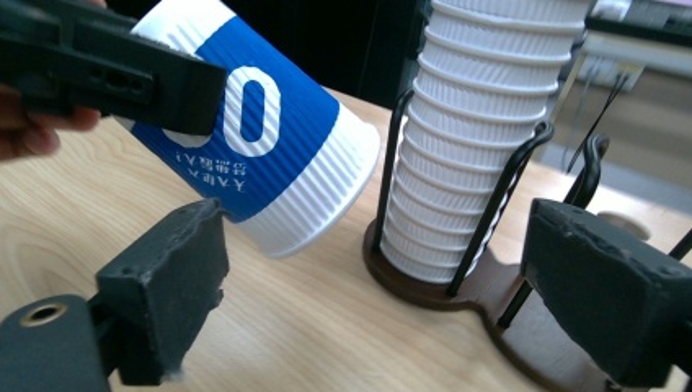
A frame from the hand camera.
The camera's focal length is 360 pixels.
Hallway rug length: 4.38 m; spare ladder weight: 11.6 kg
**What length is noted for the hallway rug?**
The hallway rug's length is noted as 4.38 m.

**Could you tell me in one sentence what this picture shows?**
A blue and white paper cup is held tilted in a black gripper above a light wooden table, next to a tall stack of white ribbed cups in a dark holder with metal rods.

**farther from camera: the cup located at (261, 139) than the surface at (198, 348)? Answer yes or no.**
no

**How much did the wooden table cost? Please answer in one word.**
Unknown

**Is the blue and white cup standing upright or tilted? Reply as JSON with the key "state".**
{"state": "tilted"}

